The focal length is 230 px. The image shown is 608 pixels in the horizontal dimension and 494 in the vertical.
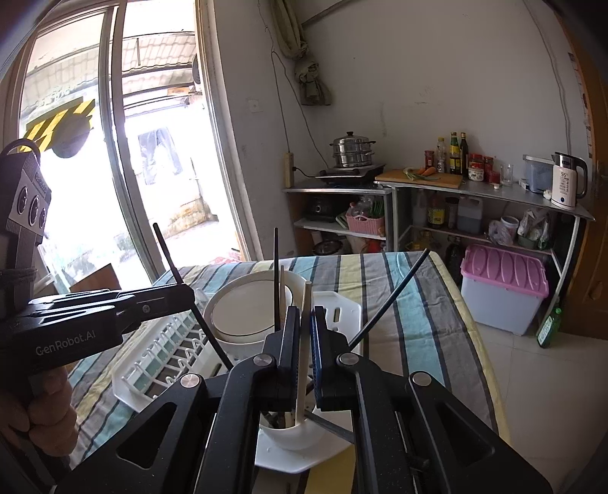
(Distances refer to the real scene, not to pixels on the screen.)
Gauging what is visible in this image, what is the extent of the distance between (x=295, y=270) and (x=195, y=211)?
9.409 ft

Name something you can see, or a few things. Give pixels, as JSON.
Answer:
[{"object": "pale wooden chopstick", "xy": [304, 342]}]

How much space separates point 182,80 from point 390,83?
8.619 ft

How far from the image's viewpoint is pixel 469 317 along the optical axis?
0.290m

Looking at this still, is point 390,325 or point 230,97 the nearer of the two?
point 390,325

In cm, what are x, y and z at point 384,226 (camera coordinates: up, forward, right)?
(15.8, 122.5, 45.3)

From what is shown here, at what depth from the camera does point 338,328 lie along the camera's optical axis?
331 millimetres

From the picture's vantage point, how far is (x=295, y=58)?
1280mm

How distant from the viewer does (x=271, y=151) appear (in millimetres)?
1388

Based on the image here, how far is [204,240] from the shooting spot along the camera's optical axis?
2741 mm

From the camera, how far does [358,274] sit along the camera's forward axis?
0.461m

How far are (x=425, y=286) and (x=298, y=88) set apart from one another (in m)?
1.641

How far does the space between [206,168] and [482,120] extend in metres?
3.005

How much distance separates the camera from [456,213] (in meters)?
1.160

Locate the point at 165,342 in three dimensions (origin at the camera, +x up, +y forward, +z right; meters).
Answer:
(-0.151, 0.335, -0.237)

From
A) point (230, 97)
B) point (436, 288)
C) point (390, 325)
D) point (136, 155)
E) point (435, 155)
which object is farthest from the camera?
point (136, 155)

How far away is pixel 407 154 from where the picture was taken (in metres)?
1.323

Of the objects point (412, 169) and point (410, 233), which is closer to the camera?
point (412, 169)
